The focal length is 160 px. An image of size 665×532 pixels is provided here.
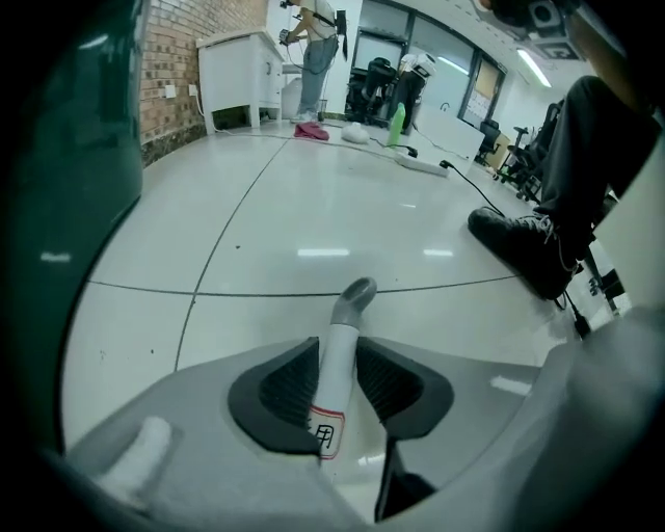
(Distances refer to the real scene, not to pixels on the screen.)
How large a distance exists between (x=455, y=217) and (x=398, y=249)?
0.702ft

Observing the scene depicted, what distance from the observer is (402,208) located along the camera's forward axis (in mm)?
260

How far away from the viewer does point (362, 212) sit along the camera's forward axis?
232 mm

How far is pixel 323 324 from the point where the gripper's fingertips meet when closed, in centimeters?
2.2

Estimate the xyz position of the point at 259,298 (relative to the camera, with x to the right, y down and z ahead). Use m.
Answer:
(-0.067, 0.031, 0.128)

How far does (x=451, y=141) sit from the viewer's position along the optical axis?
65.42 inches

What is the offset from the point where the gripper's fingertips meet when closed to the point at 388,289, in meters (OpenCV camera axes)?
(0.045, -0.027, 0.043)

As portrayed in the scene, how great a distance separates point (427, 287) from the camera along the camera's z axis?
0.160 m

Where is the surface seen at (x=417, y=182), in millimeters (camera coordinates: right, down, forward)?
(223, -221, 372)

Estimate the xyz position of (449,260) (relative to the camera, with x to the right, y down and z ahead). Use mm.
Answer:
(161, -4, 193)

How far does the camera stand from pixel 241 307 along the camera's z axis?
0.121m

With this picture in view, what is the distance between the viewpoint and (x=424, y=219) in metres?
0.249

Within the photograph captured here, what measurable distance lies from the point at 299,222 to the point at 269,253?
0.199 feet

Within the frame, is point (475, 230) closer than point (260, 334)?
No

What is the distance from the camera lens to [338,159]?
0.397 meters

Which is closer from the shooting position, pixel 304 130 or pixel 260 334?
pixel 260 334

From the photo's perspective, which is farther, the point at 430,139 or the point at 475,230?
the point at 430,139

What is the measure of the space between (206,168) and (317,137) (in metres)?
0.480

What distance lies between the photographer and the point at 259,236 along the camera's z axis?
0.578ft

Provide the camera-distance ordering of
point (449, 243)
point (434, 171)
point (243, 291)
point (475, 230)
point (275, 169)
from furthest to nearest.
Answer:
point (434, 171)
point (275, 169)
point (475, 230)
point (449, 243)
point (243, 291)

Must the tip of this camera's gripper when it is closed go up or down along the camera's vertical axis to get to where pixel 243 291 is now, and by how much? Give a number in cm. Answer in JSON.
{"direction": "up", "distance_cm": 2.8}

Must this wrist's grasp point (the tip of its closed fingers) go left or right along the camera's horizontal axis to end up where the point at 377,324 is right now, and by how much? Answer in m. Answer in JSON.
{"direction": "right", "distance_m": 0.029}

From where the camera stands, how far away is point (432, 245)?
206 mm

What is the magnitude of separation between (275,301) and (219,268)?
0.246 feet

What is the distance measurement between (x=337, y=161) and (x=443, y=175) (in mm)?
428

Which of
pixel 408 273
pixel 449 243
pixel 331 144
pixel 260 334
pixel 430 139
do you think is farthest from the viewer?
pixel 430 139

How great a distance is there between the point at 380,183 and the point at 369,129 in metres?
1.683
